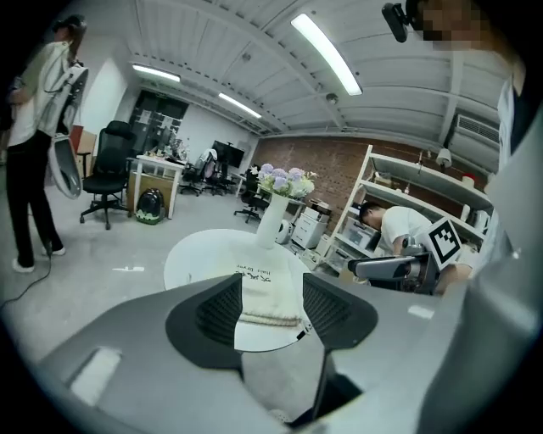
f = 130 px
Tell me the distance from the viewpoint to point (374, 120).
Roughly 183cm.

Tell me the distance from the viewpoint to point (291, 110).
Roughly 279cm.

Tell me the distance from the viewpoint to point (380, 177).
Roughly 148cm.

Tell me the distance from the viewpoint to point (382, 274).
Roughly 14cm.

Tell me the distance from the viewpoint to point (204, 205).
Roughly 254cm.

